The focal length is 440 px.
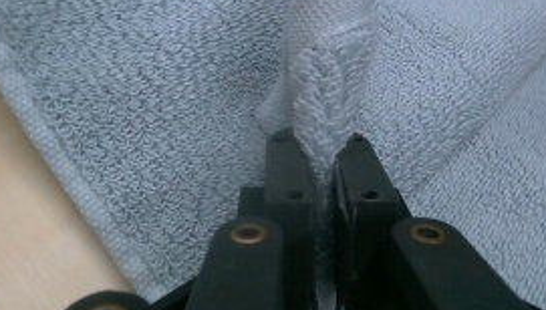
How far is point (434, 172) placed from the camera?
6.20 inches

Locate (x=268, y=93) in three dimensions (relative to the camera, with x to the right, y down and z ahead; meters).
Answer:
(-0.001, -0.020, 0.141)

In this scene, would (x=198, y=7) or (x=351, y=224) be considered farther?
(x=198, y=7)

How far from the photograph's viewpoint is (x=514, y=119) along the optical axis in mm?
190

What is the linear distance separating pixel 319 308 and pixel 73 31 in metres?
0.095

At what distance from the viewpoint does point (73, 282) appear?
9.7cm

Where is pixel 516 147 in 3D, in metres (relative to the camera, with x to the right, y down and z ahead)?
(0.102, -0.003, 0.182)

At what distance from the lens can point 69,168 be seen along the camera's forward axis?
0.093 m

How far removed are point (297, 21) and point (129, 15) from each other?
5.1 centimetres

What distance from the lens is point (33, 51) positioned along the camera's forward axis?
0.107 metres

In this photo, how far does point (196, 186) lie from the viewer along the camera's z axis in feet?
0.358

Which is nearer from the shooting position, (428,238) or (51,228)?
(428,238)

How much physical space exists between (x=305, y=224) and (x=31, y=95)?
0.068 m

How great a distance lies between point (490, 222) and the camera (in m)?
0.161

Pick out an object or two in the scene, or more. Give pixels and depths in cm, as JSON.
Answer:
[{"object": "pale blue towel", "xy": [488, 77], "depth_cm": 17.3}]

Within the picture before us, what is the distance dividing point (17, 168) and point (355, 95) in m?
0.087

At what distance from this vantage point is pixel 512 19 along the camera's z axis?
7.69 inches

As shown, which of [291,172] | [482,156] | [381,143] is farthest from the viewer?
[482,156]
